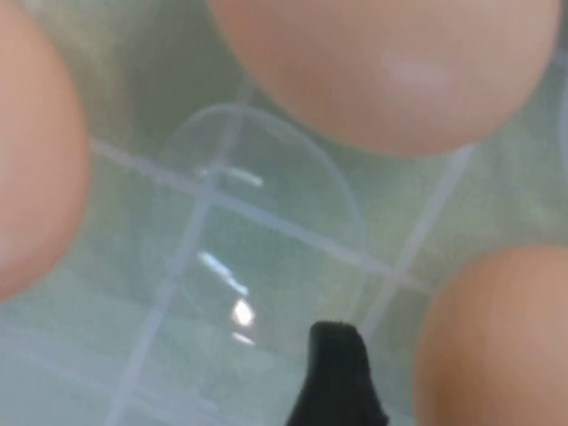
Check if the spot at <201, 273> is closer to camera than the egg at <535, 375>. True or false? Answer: false
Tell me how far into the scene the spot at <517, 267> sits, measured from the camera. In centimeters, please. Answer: 11.8 centimeters
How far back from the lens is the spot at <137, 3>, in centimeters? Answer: 13.7 centimeters
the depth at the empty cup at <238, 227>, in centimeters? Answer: 14.9 centimeters
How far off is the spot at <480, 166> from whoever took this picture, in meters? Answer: 0.142 meters
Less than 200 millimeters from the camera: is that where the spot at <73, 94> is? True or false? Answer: true
